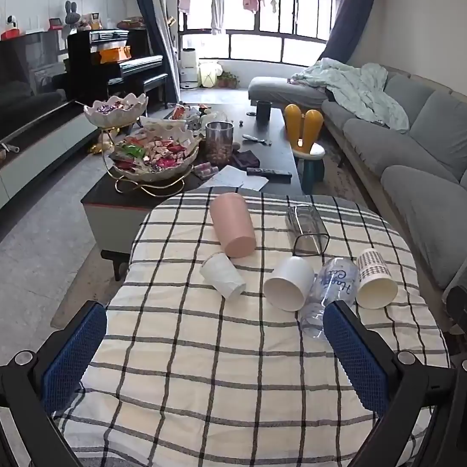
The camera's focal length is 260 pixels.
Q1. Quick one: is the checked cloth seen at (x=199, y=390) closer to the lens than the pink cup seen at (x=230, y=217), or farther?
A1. closer

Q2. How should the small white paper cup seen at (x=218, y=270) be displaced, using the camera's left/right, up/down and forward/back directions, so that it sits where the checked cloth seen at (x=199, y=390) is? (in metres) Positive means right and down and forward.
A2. [-0.025, 0.143, -0.101]

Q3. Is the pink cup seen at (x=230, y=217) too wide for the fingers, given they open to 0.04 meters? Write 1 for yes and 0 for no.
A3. 1

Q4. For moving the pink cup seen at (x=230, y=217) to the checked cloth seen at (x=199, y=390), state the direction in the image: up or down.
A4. down

